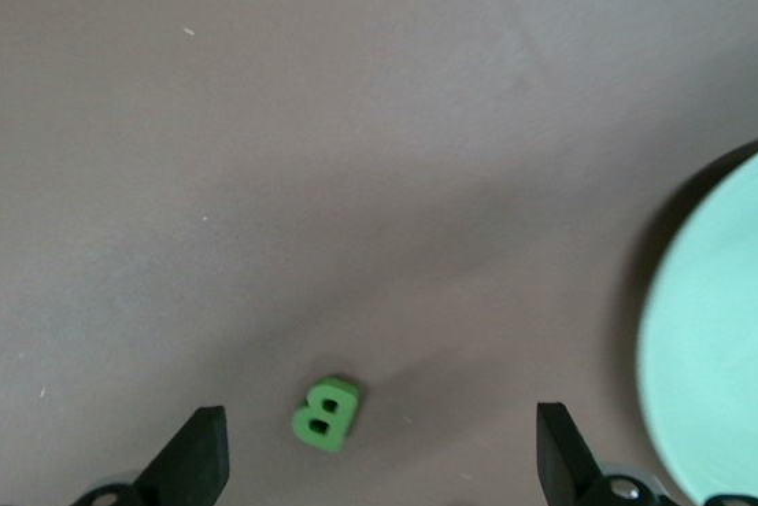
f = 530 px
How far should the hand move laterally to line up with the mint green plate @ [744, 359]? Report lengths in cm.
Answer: right by 16.2 centimetres
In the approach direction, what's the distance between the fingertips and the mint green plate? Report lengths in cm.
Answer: approx. 7.5 centimetres
